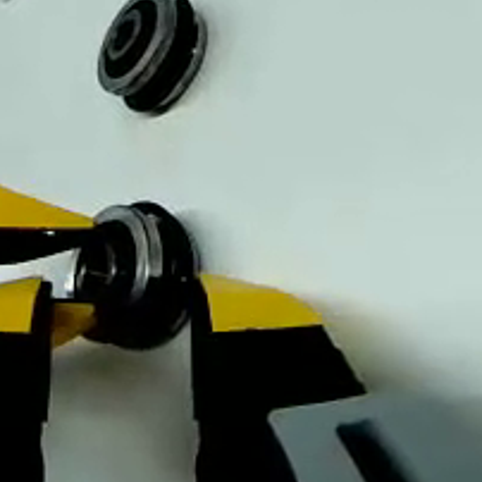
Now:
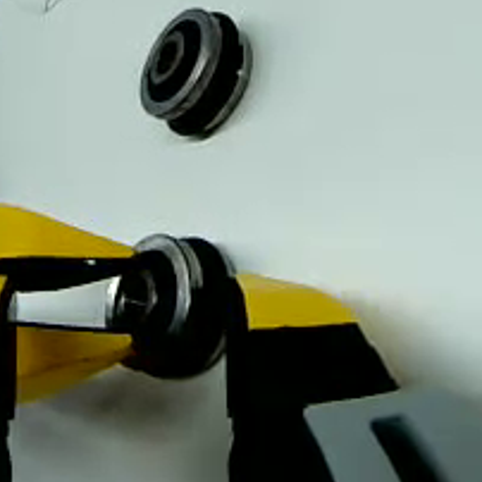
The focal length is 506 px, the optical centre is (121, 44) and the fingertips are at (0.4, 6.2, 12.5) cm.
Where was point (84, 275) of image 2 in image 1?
[45, 247]
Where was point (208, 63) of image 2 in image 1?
[164, 39]
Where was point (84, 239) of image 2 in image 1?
[44, 210]
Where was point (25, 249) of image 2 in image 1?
out of view
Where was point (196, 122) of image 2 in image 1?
[152, 98]
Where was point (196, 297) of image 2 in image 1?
[155, 265]
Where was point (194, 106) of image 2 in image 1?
[149, 81]
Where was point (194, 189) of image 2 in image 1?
[150, 162]
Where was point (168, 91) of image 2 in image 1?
[124, 67]
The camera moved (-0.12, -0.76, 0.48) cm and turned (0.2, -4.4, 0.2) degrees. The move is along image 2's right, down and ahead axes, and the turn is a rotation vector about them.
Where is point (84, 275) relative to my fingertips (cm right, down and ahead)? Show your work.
In image 1: (45, 247)
Lens distortion: too large to triangulate
Depth ≈ 13.5 cm
Right of the camera ≈ -1.0 cm
Down from the camera ≈ 6.7 cm
From the fingertips = (right, down, depth) - fingertips = (-1.0, 6.7, 13.5) - (0.4, 6.2, 12.5) = (-1.4, 0.5, 1.0) cm
Between the fingers? maybe
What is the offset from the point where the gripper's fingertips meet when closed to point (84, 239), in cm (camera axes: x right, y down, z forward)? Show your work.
In image 1: (44, 210)
Lens distortion: too large to triangulate
Depth ≈ 13.9 cm
Right of the camera ≈ -1.1 cm
Down from the camera ≈ 5.7 cm
From the fingertips = (right, down, depth) - fingertips = (-1.1, 5.7, 13.9) - (0.4, 6.2, 12.5) = (-1.5, -0.5, 1.4) cm
Between the fingers? maybe
